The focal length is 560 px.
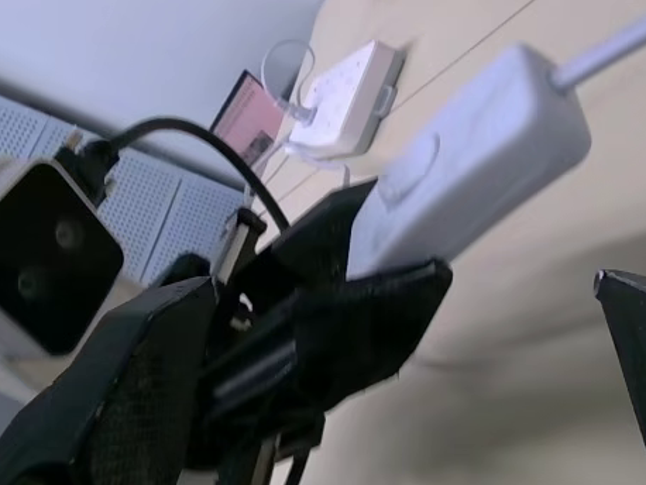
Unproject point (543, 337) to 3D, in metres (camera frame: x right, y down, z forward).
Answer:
(0.076, 0.033, 0.188)

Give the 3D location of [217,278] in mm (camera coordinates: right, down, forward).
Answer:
(-31, 11, 169)

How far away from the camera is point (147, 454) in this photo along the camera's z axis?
73mm

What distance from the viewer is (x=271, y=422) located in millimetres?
126

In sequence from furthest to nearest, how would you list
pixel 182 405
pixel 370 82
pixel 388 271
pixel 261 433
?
pixel 370 82, pixel 261 433, pixel 388 271, pixel 182 405

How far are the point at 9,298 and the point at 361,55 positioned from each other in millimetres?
364

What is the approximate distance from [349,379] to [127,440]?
57 mm

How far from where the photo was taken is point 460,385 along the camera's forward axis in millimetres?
218

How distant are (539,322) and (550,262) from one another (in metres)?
0.022

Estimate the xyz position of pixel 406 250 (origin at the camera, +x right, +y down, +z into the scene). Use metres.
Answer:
(0.016, 0.001, 0.105)

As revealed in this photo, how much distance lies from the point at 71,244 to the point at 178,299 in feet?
0.289

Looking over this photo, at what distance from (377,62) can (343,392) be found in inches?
13.98

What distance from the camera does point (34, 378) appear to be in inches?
6.02

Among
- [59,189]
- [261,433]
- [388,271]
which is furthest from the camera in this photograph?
[59,189]

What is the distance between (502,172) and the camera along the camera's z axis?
9.0 centimetres

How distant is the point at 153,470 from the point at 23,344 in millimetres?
88

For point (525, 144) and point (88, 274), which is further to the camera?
point (88, 274)

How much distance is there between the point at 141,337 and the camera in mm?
73

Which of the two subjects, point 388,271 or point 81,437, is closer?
point 81,437

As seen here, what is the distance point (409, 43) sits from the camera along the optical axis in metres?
0.441

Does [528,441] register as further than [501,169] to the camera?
Yes

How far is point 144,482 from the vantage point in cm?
7.2

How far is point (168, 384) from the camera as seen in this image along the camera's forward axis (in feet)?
0.262
